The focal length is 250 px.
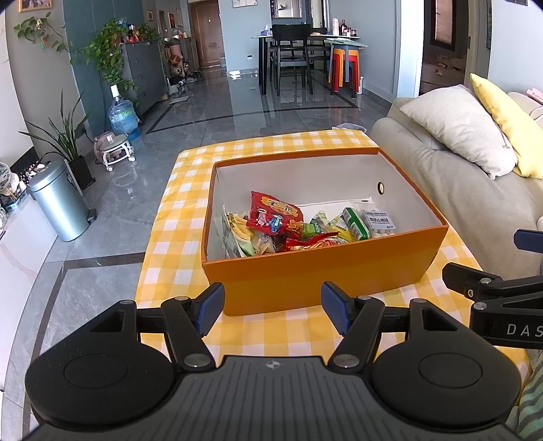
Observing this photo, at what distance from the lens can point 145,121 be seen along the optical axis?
2.43 m

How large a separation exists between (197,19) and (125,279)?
5.81 meters

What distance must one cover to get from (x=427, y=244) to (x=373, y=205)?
0.678 feet

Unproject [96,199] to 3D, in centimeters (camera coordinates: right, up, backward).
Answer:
(-112.7, 17.7, -133.4)

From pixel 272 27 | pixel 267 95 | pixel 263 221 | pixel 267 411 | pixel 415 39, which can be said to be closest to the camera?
pixel 267 411

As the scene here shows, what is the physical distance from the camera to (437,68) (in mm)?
2256

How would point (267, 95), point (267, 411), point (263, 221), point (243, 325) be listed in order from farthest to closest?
point (267, 95)
point (263, 221)
point (243, 325)
point (267, 411)

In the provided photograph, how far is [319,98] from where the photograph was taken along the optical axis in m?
2.50

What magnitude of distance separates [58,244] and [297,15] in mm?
5117

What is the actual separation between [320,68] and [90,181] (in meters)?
4.09

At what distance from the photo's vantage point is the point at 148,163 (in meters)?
1.60

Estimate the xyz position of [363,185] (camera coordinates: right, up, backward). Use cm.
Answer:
(17.4, 8.1, -46.2)

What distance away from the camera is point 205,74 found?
435.8 cm

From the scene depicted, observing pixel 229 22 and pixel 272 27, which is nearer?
pixel 272 27

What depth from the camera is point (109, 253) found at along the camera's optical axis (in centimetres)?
98.5

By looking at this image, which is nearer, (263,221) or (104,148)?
(263,221)

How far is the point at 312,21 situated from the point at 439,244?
4.99 metres

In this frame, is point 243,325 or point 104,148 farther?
point 104,148

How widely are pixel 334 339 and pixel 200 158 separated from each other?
22.52 inches

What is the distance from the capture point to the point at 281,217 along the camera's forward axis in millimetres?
374

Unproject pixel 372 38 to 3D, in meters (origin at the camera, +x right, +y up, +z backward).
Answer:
(1.070, 2.039, -2.027)

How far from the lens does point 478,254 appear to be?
45.6cm

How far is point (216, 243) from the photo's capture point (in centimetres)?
31.8
